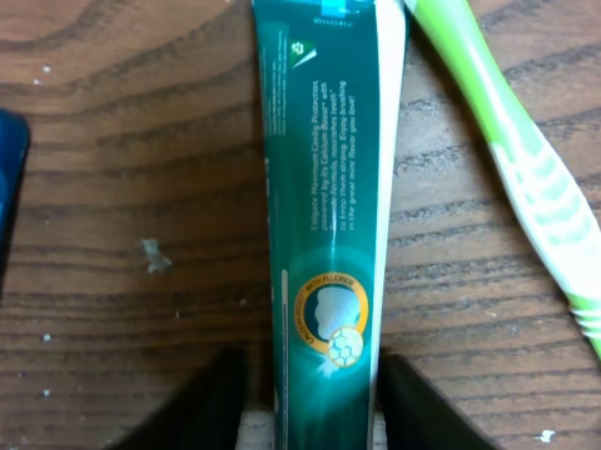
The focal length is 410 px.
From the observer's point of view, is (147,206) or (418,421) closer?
(418,421)

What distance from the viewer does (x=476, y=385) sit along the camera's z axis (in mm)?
98

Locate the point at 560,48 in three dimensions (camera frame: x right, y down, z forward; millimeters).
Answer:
(58, -40, 89)

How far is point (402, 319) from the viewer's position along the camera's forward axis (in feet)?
0.32

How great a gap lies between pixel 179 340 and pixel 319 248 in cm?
4.6

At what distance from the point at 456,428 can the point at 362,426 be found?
2.6 centimetres

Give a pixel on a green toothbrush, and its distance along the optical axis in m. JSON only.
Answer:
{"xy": [535, 188], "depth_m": 0.081}

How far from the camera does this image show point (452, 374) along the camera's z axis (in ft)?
0.32

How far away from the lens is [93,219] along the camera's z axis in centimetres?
9.7

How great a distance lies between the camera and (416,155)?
0.303ft

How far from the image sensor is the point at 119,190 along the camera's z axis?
9.6 centimetres

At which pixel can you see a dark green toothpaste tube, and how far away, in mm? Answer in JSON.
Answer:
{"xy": [328, 188], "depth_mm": 76}

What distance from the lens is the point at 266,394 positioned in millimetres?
100

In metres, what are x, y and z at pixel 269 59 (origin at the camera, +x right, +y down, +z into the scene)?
(-0.006, -0.033, 0.080)

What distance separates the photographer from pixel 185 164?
94mm

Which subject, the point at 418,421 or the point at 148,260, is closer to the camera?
the point at 418,421

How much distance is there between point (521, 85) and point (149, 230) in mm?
92

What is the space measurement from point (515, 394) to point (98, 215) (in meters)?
0.11
